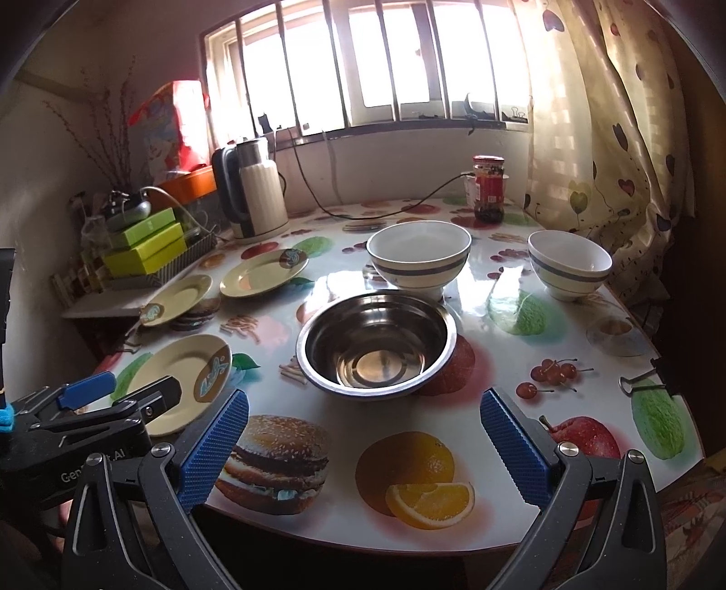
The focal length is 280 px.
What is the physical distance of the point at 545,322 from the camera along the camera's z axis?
0.817 feet

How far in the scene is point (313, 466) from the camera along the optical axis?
0.553ft

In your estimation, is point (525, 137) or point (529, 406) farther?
point (525, 137)

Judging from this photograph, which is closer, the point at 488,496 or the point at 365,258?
the point at 488,496

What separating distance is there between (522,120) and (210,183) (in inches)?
35.96

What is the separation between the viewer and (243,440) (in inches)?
7.47

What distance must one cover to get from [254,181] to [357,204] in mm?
310

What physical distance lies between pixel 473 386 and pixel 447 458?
0.220ft

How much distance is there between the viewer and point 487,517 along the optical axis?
11.8cm

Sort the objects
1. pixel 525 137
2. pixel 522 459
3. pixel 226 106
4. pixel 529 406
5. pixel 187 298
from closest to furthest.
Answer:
pixel 522 459 < pixel 529 406 < pixel 187 298 < pixel 525 137 < pixel 226 106

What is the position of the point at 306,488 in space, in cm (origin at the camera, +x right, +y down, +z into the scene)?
(-3.8, 12.0, 15.5)

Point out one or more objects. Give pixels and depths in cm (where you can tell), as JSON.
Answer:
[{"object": "red-labelled jar", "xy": [489, 189], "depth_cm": 47.0}, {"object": "large white bowl", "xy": [418, 254]}, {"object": "curtain", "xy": [604, 136]}, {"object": "smaller white bowl", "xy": [570, 263]}, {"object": "steel bowl", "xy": [377, 345], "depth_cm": 26.0}]

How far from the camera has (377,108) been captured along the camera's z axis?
2.177ft

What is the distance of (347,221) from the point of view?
0.61 meters

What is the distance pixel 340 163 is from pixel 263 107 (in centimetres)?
31.8

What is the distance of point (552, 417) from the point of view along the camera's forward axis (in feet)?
0.53

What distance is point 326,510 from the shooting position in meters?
0.14

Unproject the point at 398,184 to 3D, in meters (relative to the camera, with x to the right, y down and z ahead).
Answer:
(0.100, -0.340, 0.716)
